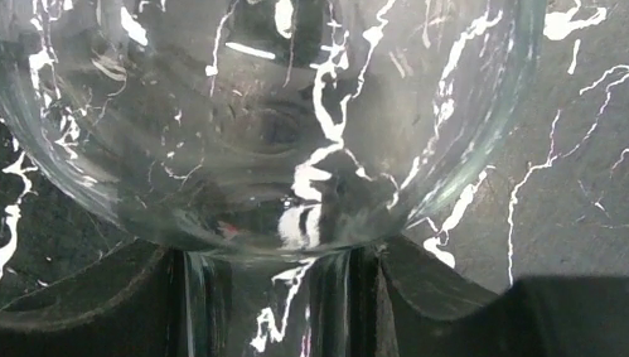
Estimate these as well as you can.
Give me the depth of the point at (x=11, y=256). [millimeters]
226 millimeters

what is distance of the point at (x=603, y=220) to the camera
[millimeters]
203 millimeters

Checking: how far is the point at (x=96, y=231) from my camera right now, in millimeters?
219 millimeters

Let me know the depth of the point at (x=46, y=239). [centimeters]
22.1 centimeters

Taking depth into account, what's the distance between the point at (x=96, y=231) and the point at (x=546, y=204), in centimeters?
17.3 centimeters

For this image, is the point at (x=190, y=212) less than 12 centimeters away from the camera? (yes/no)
Yes

